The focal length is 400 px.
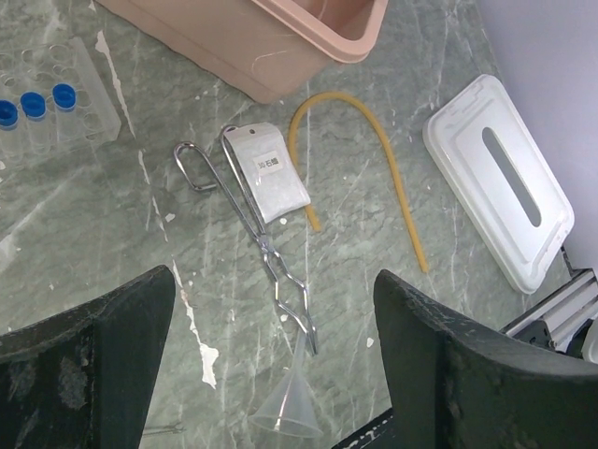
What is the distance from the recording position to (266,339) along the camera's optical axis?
1.227ft

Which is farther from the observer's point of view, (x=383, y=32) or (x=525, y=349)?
(x=383, y=32)

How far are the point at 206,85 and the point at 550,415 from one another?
15.61 inches

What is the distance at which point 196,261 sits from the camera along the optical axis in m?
0.355

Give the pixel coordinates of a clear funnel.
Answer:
[291, 412]

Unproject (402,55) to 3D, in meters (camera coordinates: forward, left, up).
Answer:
(0.552, -0.140, 0.230)

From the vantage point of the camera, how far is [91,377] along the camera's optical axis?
0.086 metres

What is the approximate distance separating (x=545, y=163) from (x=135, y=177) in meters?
0.619

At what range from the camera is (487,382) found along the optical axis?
64 mm

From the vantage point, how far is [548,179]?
64.4 centimetres

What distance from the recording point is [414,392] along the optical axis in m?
0.100

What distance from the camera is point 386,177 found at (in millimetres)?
491

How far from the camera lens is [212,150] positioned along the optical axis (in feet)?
1.259

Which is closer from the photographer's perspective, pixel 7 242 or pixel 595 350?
pixel 7 242

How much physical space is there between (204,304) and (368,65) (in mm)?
360

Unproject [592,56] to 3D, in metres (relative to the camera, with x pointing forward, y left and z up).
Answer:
(0.609, -0.439, 0.251)

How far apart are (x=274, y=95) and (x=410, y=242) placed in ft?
0.782

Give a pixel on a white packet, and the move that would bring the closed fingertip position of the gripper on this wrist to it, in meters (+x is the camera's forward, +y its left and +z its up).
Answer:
[271,172], offset (0.250, 0.018, 0.069)

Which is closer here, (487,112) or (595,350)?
(595,350)
